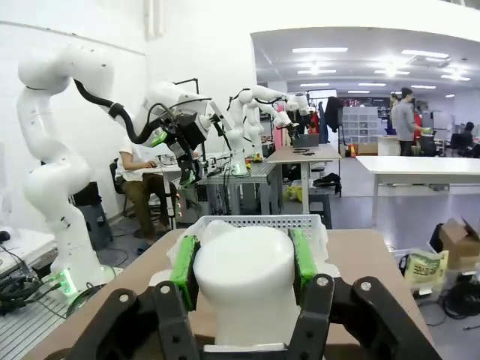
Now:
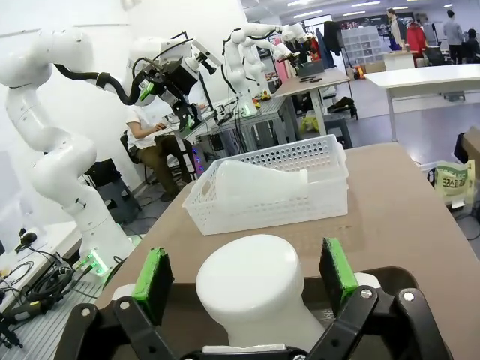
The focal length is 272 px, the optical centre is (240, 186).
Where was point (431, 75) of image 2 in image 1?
[418, 166]
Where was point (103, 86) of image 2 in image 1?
[114, 117]
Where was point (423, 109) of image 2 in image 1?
[407, 196]
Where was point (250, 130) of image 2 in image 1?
[237, 188]
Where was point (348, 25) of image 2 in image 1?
[350, 102]
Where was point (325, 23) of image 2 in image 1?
[329, 98]
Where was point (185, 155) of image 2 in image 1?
[168, 198]
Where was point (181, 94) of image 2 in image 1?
[189, 149]
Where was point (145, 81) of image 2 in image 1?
[159, 129]
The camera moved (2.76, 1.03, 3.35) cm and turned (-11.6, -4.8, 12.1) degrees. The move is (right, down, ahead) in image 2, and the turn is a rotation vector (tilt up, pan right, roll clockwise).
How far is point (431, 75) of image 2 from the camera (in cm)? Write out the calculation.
In image 1: (418, 166)
Lens distortion: too large to triangulate
Depth ≈ 122.8 cm
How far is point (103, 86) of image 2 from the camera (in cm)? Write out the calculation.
In image 1: (114, 117)
Lens distortion: too large to triangulate
Depth ≈ 61.5 cm
